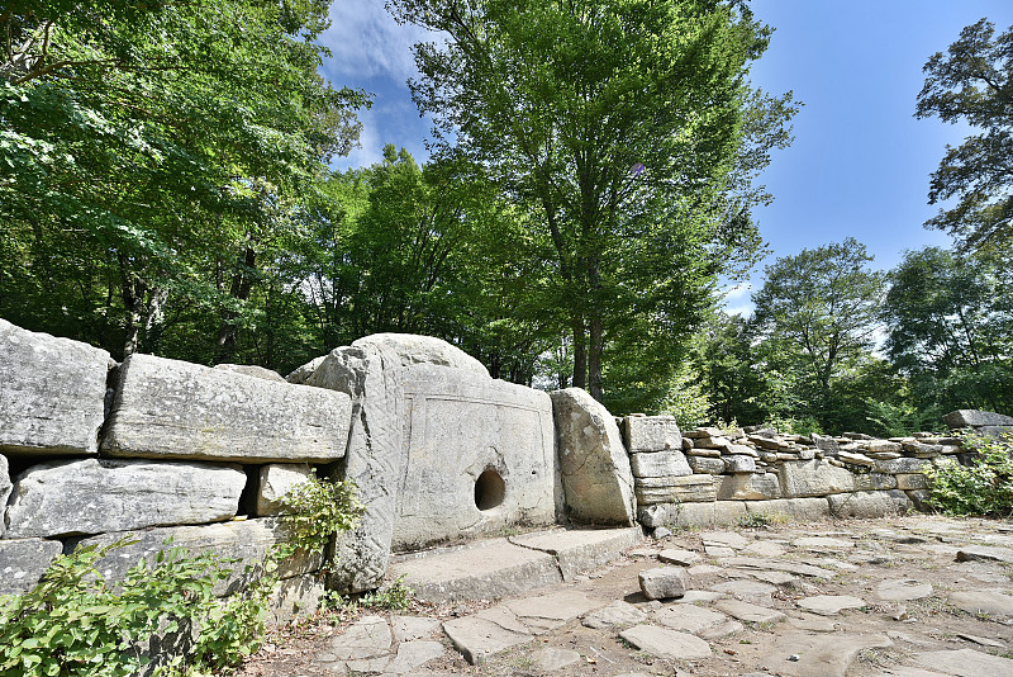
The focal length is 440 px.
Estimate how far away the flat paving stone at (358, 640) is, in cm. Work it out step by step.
Opposite edges: (331, 643), (391, 633)
Actual size: about 33.7 cm
Size in the image = sqrt((391 - 331)^2 + (643 - 633)^2) = 61 px
Distance = focal length * actual size / size in the image = 440 * 33.7 / 61 = 243.1 cm
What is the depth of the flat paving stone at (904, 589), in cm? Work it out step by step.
Opposite edges: (876, 590), (933, 590)
Actual size: about 40.2 cm
Size in the image = 933 - 876 = 57 px
Distance = focal length * actual size / size in the image = 440 * 40.2 / 57 = 310.3 cm
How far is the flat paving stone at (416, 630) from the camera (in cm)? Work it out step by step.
Opposite edges: (392, 627), (440, 627)
Actual size: about 28.5 cm
Size in the image = 440 - 392 = 48 px
Distance = focal length * actual size / size in the image = 440 * 28.5 / 48 = 261.2 cm
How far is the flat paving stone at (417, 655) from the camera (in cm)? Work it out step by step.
Opposite edges: (383, 673), (442, 645)
Actual size: about 34.2 cm
Size in the image = sqrt((442 - 383)^2 + (673 - 645)^2) = 65 px
Distance = focal length * actual size / size in the image = 440 * 34.2 / 65 = 231.5 cm
